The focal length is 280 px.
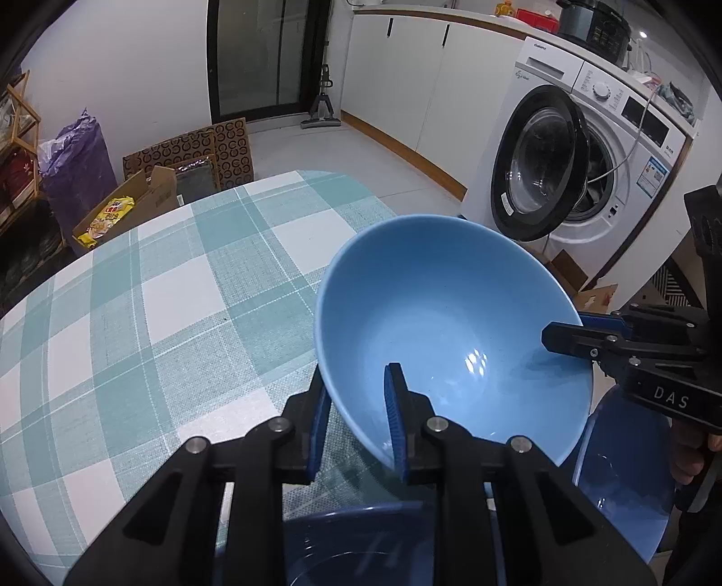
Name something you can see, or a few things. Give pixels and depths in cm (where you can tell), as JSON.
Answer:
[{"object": "washing machine", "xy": [586, 149]}, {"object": "large light blue bowl", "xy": [451, 325], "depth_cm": 20.9}, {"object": "teal-checked table", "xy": [135, 315], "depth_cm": 19.3}]

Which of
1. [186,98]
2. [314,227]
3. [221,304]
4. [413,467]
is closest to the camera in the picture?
[413,467]

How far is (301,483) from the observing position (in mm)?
65

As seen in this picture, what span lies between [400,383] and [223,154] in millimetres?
1057

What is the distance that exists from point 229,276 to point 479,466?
0.785 ft

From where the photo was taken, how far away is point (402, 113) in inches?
47.92

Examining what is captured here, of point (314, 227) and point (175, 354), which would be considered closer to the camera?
point (175, 354)

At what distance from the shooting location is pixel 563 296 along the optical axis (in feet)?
0.500

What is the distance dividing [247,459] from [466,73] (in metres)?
1.316

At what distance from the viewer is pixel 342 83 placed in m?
1.443

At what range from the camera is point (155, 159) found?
0.675m

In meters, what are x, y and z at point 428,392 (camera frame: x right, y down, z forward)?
(0.050, 0.066, 0.185)

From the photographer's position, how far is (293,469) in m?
0.063

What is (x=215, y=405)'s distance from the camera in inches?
6.56

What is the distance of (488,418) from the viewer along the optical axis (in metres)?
0.167

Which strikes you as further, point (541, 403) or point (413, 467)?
point (541, 403)

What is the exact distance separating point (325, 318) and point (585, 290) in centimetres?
98.9

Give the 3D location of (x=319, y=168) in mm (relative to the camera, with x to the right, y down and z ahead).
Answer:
(-192, -629, 1219)
